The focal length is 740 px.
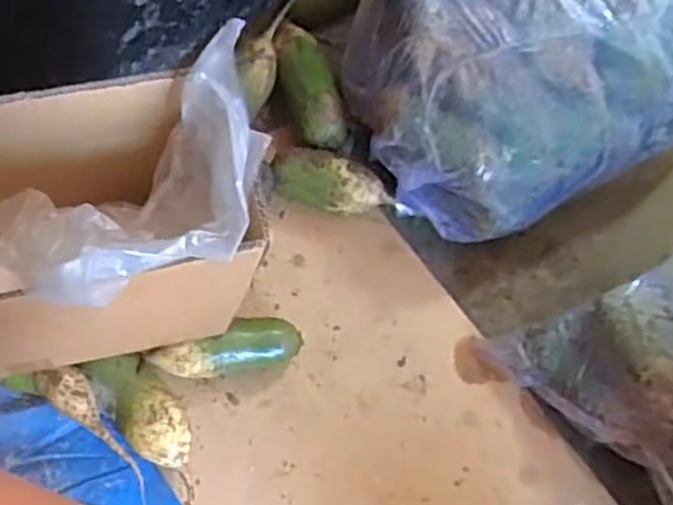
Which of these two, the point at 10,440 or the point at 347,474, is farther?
the point at 347,474

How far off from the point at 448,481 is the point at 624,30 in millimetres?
481

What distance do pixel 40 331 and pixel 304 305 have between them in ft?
1.078

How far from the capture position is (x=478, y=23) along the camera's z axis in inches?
31.39

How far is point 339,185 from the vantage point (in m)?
0.846

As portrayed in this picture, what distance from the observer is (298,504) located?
0.752 meters

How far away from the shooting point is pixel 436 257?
910 mm

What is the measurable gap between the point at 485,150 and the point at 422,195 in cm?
9.8

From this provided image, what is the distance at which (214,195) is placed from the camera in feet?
1.807

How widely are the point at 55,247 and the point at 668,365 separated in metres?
0.540

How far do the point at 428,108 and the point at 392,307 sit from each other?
21.5 cm

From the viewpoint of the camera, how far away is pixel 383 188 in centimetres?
85.7

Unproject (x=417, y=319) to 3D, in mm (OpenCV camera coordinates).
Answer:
(84, 79, 855)

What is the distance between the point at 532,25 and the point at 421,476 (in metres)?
0.465

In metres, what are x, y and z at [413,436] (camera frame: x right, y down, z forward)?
(0.079, 0.202, 0.810)

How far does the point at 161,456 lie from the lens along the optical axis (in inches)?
27.12

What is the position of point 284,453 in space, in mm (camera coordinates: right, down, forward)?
(-56, 215, 768)

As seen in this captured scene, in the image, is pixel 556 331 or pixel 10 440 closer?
pixel 10 440

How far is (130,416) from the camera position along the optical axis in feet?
2.288

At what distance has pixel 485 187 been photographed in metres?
0.788
